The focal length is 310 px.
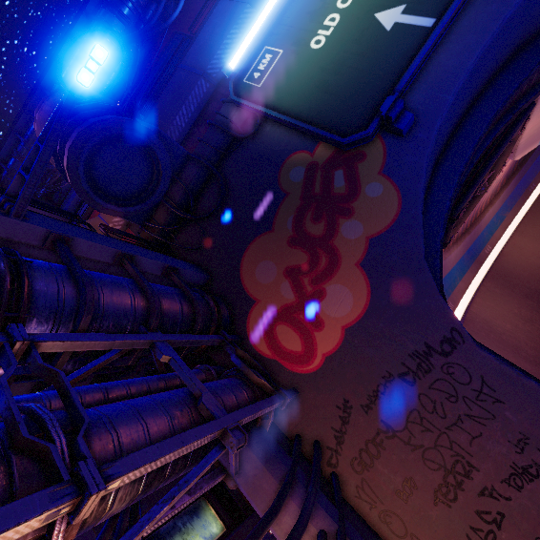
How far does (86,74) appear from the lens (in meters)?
5.01

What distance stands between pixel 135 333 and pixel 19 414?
303cm

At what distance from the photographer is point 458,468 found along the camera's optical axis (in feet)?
21.5

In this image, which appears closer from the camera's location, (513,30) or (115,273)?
(115,273)

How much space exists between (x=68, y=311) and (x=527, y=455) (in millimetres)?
8781

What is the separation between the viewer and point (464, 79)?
7.96 metres

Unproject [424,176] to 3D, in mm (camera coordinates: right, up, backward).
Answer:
(3964, 2411, -7863)

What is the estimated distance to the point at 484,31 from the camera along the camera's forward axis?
25.9 ft

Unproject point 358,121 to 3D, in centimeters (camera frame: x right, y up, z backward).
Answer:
(240, 406, -822)

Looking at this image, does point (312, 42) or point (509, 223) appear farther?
point (509, 223)

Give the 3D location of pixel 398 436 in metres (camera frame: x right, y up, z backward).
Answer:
(2.86, -3.71, -7.08)

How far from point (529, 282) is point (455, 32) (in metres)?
32.4

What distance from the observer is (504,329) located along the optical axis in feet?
79.1

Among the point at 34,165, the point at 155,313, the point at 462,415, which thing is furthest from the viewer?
the point at 462,415

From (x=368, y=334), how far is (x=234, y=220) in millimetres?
5435

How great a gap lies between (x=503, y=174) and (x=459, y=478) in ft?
128

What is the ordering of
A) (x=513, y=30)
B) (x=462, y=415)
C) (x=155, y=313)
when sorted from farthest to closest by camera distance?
(x=513, y=30), (x=462, y=415), (x=155, y=313)

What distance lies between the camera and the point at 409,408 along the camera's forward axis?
7.09 metres

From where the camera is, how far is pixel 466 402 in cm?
668

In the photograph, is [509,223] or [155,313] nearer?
[155,313]

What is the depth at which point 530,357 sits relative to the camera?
70.5ft

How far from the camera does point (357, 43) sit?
8698 millimetres

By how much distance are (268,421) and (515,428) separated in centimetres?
503
